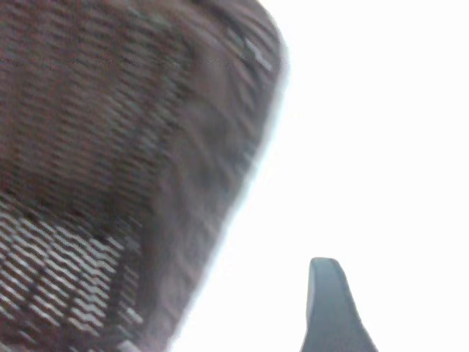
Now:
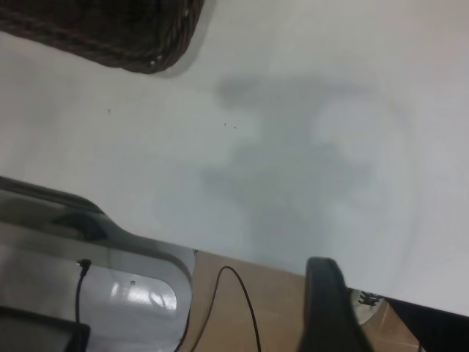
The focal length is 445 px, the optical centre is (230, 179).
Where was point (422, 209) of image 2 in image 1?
out of view
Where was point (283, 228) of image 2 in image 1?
out of view
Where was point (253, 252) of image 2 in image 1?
out of view
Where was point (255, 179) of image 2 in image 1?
out of view
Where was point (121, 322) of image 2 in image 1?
out of view
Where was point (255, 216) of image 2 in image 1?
out of view
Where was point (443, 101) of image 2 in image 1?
out of view
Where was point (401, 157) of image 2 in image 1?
out of view
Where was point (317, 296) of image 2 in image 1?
on the gripper
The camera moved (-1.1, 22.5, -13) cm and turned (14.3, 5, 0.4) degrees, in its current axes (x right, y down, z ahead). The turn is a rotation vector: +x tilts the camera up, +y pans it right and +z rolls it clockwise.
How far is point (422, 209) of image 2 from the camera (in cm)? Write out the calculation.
Match in image 1: out of view, so can't triangulate
Estimated depth: about 44.8 cm
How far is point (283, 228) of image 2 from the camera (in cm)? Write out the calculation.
Match in image 1: out of view, so can't triangulate
Estimated depth: about 44.4 cm
